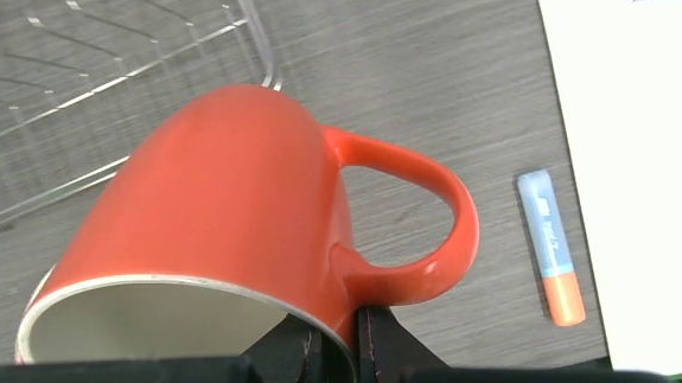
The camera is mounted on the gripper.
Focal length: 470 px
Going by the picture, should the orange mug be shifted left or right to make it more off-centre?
left

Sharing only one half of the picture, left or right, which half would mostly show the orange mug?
left

